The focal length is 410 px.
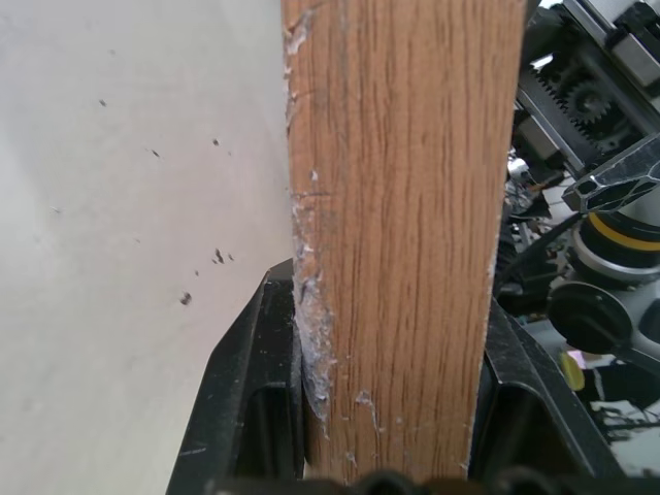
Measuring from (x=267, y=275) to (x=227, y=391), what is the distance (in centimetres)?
3.6

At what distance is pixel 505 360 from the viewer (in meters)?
0.065

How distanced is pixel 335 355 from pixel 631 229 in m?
0.282

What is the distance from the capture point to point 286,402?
6.1cm

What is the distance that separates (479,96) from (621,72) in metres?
0.107

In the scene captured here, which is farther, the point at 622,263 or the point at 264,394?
the point at 622,263

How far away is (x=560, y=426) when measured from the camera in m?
0.056

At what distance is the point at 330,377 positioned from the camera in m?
0.061

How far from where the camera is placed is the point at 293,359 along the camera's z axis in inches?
2.53

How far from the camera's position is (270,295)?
7.8 centimetres

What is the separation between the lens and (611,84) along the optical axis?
126mm

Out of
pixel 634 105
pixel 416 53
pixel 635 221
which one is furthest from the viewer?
pixel 635 221

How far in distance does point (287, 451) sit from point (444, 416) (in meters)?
0.025

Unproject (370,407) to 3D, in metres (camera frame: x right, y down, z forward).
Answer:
(0.006, 0.024, 0.062)

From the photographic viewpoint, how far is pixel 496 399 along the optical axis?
62mm

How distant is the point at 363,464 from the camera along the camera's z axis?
0.210ft

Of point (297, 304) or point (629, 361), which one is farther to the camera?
point (629, 361)

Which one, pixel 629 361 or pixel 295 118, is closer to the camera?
pixel 295 118

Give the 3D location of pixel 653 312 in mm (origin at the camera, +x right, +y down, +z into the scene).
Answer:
(223, 44, 276)

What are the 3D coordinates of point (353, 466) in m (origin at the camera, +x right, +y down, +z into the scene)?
(0.004, 0.035, 0.064)

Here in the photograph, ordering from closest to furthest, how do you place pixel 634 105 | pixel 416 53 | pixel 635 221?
pixel 416 53
pixel 634 105
pixel 635 221
